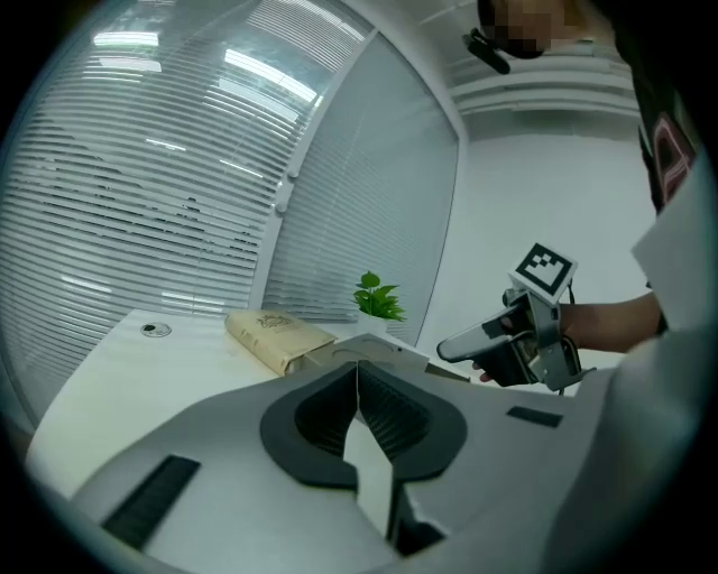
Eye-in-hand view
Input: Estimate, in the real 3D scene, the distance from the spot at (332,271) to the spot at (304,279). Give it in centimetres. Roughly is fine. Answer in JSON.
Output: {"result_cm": 11}
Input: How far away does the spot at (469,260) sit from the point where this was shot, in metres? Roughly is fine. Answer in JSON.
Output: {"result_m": 1.07}
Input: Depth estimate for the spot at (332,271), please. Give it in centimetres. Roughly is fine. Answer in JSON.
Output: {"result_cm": 60}
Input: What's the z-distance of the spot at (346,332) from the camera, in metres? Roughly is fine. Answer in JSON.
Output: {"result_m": 0.58}
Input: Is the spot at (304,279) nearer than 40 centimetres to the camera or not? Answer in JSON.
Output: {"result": false}
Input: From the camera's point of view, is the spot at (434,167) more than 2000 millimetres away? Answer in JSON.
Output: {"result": false}
